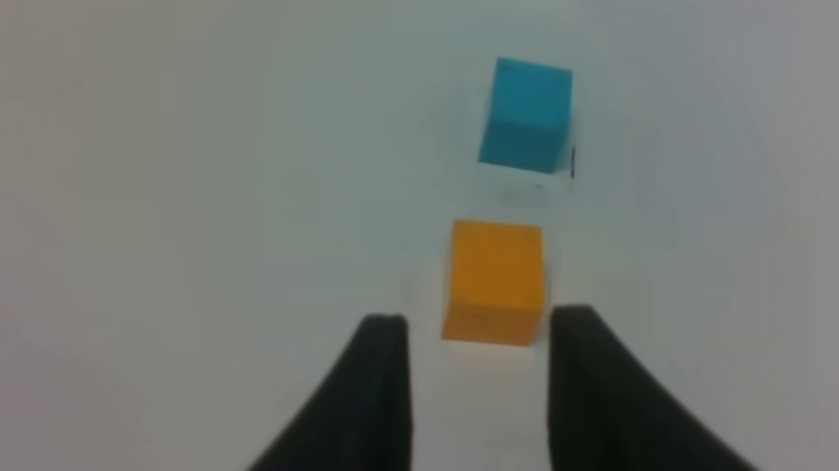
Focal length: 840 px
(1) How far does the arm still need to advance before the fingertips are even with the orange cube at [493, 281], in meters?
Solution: 0.200
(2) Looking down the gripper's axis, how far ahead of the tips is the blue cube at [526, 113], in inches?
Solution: 11.2
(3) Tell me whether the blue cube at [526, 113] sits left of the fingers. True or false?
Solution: false
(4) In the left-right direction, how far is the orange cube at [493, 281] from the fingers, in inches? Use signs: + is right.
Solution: +1.0
